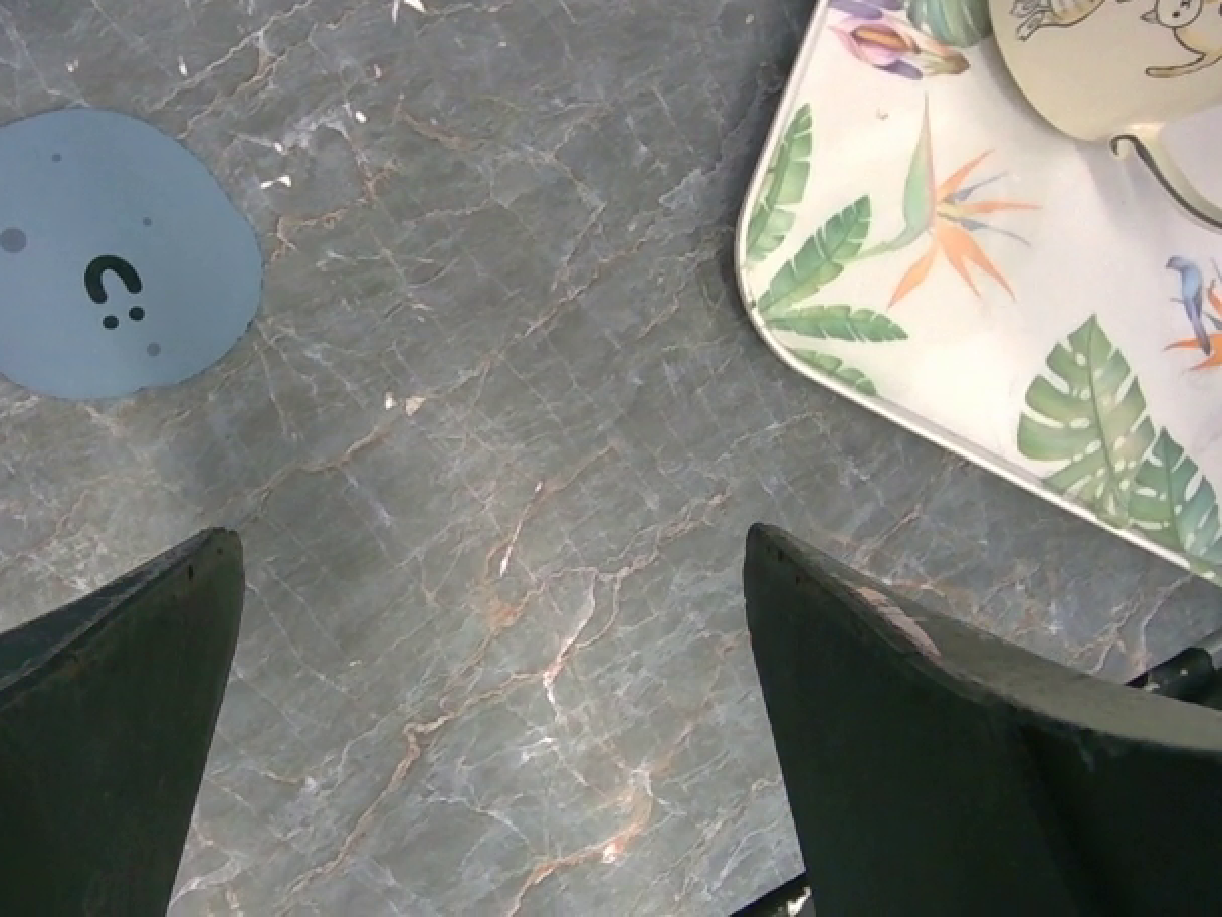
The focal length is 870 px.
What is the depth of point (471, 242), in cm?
28.1
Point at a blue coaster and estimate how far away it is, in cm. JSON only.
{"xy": [87, 232], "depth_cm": 24.7}
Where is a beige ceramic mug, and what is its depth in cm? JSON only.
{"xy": [1140, 33], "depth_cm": 29.5}
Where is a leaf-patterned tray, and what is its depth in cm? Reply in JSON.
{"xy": [985, 284], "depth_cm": 33.2}
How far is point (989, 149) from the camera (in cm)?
33.2
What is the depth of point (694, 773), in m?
0.30
